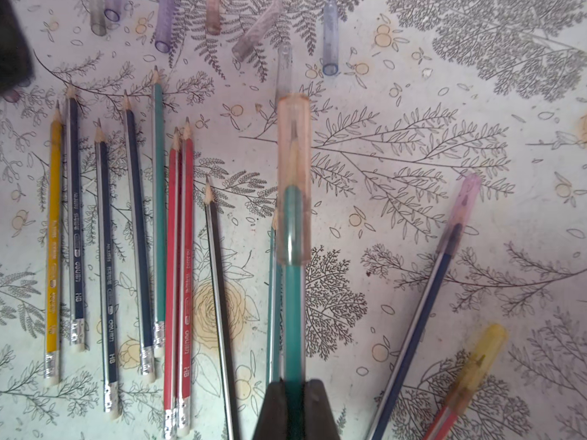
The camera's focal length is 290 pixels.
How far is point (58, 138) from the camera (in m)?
0.205
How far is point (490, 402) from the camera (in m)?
0.150
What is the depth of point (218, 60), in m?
0.207
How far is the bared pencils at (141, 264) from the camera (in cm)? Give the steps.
True span ≈ 16.8 cm
Edge pixels: (132, 111), (149, 380)
Span in pixels = √((149 - 132)² + (380 - 111)²) = 270 px
Distance from the camera = focal length · true span / span in pixels = 290 · 16.8 / 270 = 18.0 cm
